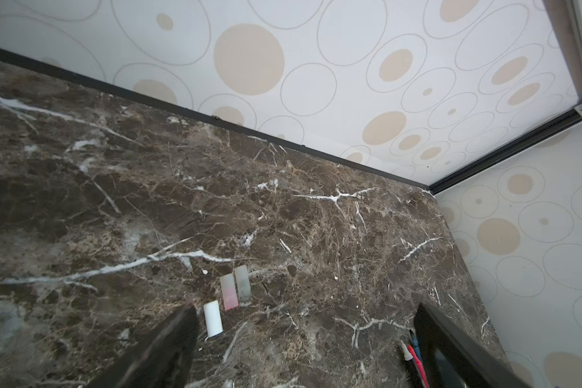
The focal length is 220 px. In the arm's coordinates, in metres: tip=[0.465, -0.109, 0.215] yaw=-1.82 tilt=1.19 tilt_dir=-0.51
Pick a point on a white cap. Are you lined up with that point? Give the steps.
White cap: pixel (213, 318)
Going straight down, the gripper lands at: (200, 345)
Gap right in the image ≈ 0.004 m
Gap up in the image ≈ 0.023 m
Image right, in the arm's axes = (cos(yaw), sin(yaw)) = (cos(-1.82), sin(-1.82)) = (-0.247, -0.969)
Image up, in the arm's axes = (-sin(yaw), cos(yaw)) = (0.969, -0.247)
Move = gap right × image right + gap up × image up = 0.004 × (-0.247, -0.969) + 0.023 × (0.969, -0.247) = (0.021, -0.010) m
Goal = tip + move = (0.465, -0.109) + (0.021, -0.010) = (0.486, -0.119) m
Length of the move = √(0.021² + (-0.010)²) = 0.023 m
Lined up (within 0.02 m)? 0.023 ≥ 0.02, so no
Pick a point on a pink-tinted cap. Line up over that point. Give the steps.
Pink-tinted cap: pixel (229, 293)
Going straight down, the gripper lands at: (200, 345)
Gap right in the image ≈ 0.016 m
Gap up in the image ≈ 0.047 m
Image right, in the arm's axes = (cos(yaw), sin(yaw)) = (cos(-1.82), sin(-1.82)) = (-0.247, -0.969)
Image up, in the arm's axes = (-sin(yaw), cos(yaw)) = (0.969, -0.247)
Move = gap right × image right + gap up × image up = 0.016 × (-0.247, -0.969) + 0.047 × (0.969, -0.247) = (0.042, -0.027) m
Goal = tip + move = (0.465, -0.109) + (0.042, -0.027) = (0.507, -0.136) m
Length of the move = √(0.042² + (-0.027)²) = 0.050 m
Lined up to begin with (within 0.02 m)? 0.050 ≥ 0.02, so no
